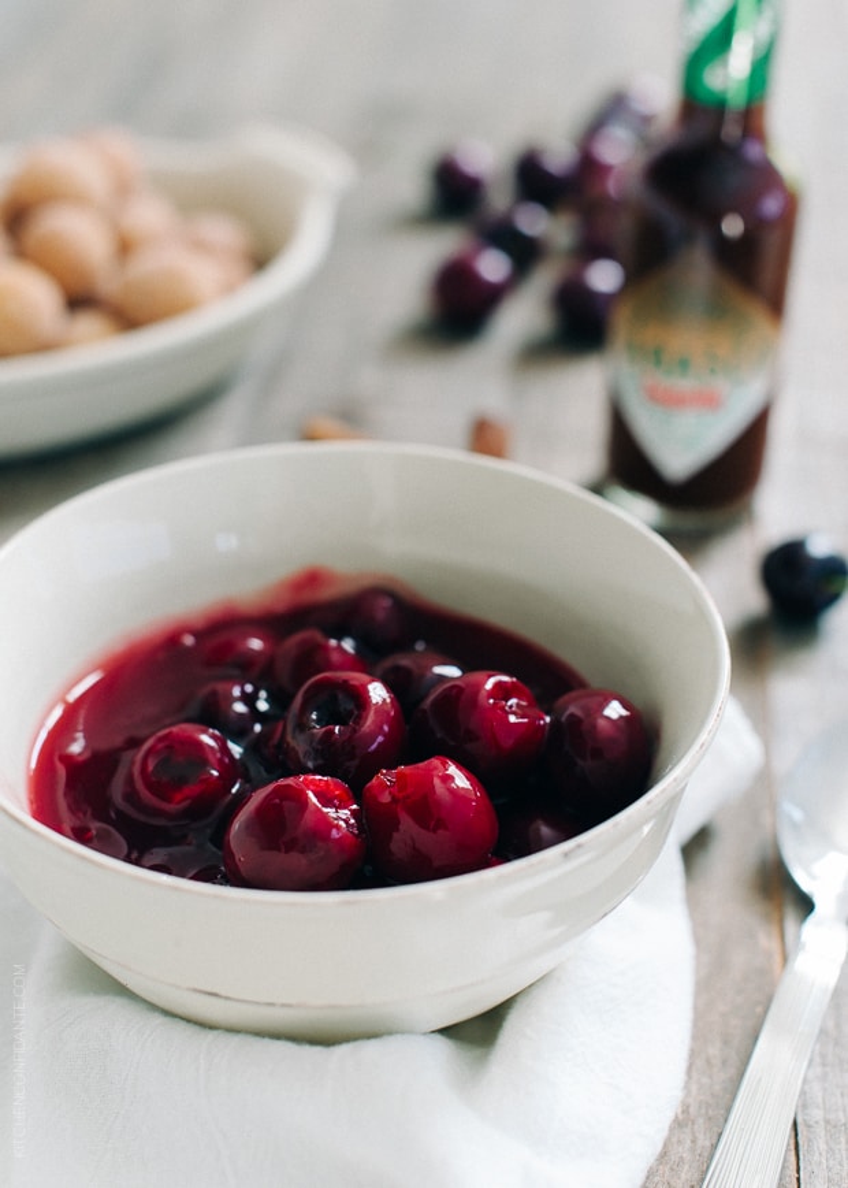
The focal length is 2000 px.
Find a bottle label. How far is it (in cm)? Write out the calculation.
Location: (691, 363)
Opposite edges: (680, 481), (699, 248)
Apparent size = √((699 - 680)² + (481 - 248)²) = 234 px
Actual size ≈ 5.8 cm
Distance from the camera = focal length · actual size / apparent size = 2000 · 5.8 / 234 = 49.6 cm
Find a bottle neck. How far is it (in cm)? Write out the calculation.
Location: (722, 121)
Opposite edges: (679, 117), (765, 125)
Apparent size = √((765 - 679)² + (125 - 117)²) = 86 px
Actual size ≈ 2.1 cm
Distance from the camera = focal length · actual size / apparent size = 2000 · 2.1 / 86 = 48.8 cm
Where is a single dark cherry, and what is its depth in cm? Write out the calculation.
Location: (296, 836)
Opposite edges: (224, 854), (361, 820)
Apparent size = √((361 - 224)² + (854 - 820)²) = 141 px
Actual size ≈ 2.4 cm
Distance from the camera = focal length · actual size / apparent size = 2000 · 2.4 / 141 = 34.0 cm
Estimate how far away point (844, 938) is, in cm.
38.4
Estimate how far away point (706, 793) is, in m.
0.41
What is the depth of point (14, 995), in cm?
36.7
